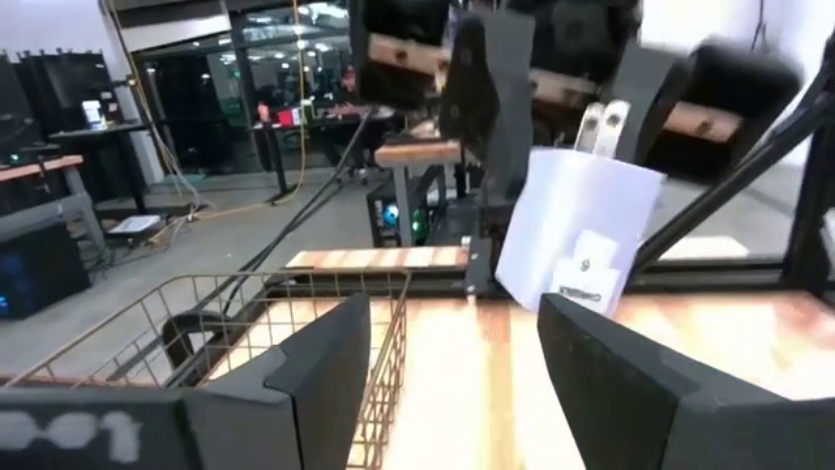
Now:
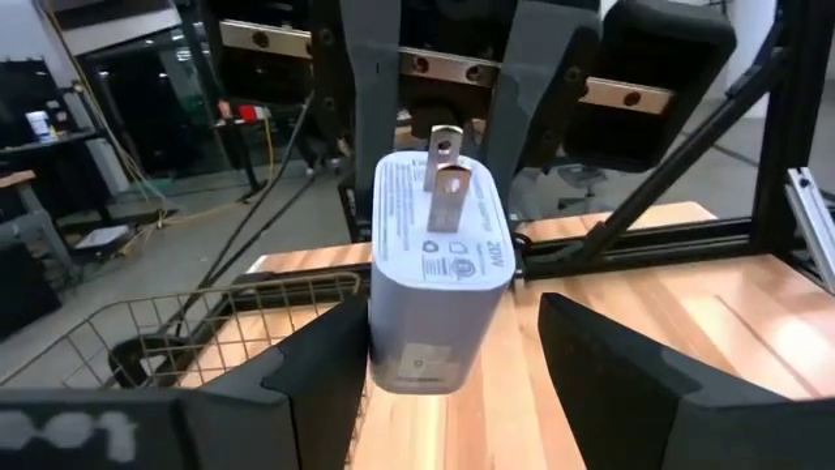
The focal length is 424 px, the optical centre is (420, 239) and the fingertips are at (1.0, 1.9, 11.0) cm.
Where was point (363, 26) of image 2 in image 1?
[500, 51]
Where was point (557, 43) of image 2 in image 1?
[657, 75]
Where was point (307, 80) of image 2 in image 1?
[427, 91]
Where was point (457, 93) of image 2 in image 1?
[551, 109]
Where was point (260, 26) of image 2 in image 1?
[403, 46]
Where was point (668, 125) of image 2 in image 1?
[735, 151]
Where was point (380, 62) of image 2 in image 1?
[514, 79]
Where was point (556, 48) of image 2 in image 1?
[656, 79]
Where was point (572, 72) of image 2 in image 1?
[665, 99]
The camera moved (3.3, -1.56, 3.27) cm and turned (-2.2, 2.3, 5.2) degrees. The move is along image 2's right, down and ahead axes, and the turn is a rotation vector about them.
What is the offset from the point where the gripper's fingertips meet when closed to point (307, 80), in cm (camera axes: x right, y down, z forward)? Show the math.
In image 1: (427, 91)
Lens distortion: small
Without the rotation = (427, 91) rotated by (2.2, -2.3, -5.2) degrees = (396, 73)
Disparity in x = 396 - 307 = 89 px
Pixels from centre = 396 - 420 = -24 px
Depth = (focal length * move right - pixels from centre * move ahead) / disparity = (424 * 3.3 - (-24) * 3.27) / 89 = (1399.2 - (-78.48)) / 89 = 1477.68 / 89 = 16.6 cm
Right of the camera = (x - centre x) * depth / focal length = (307 - 420) * 16.6 / 424 = -4.4 cm
Down from the camera = (y - centre y) * depth / focal length = (80 - 239) * 16.6 / 424 = -6.2 cm
From the fingertips = (right, down, depth) - fingertips = (-4.4, -6.2, 16.6) - (1.0, 1.9, 11.0) = (-5.4, -8.1, 5.6) cm
Would closing now pinch that exact spot? no
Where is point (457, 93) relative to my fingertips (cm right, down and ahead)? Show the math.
In image 1: (551, 109)
Lens distortion: small
Without the rotation = (551, 109) rotated by (2.2, -2.3, -5.2) degrees = (521, 82)
Disparity in x = 521 - 457 = 64 px
Pixels from centre = 521 - 420 = 101 px
Depth = (focal length * move right - pixels from centre * move ahead) / disparity = (424 * 3.3 - 101 * 3.27) / 64 = (1399.2 - 330.27) / 64 = 1068.93 / 64 = 16.7 cm
Right of the camera = (x - centre x) * depth / focal length = (457 - 420) * 16.7 / 424 = 1.5 cm
Down from the camera = (y - centre y) * depth / focal length = (93 - 239) * 16.7 / 424 = -5.8 cm
From the fingertips = (right, down, depth) - fingertips = (1.5, -5.8, 16.7) - (1.0, 1.9, 11.0) = (0.5, -7.7, 5.7) cm
Would closing now pinch that exact spot? no
